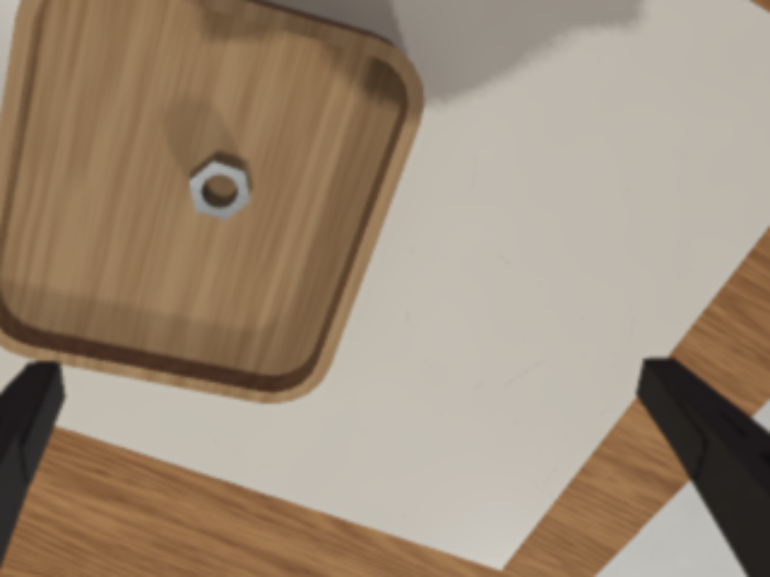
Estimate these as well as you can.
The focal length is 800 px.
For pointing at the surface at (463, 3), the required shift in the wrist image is up.
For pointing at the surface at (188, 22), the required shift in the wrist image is up.
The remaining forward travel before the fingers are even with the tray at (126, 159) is 0.170 m.
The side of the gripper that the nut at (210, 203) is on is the left.
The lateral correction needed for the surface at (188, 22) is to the left.
